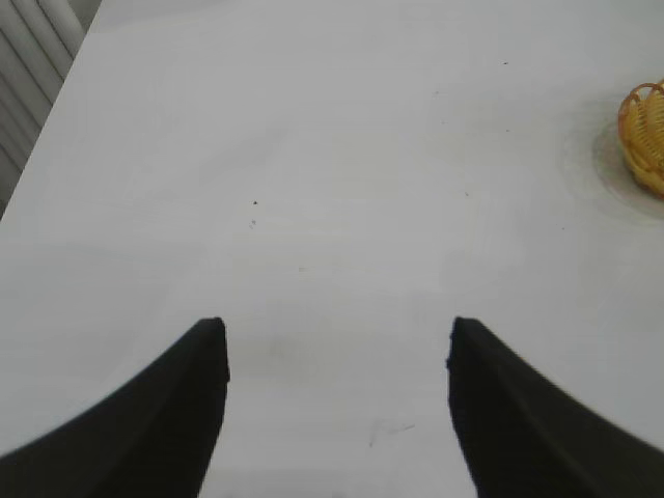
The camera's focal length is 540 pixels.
pixel of the basket - (645, 136)
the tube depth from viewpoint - No tube visible.
viewer distance to the spot at (209, 253) - 15.5 inches.
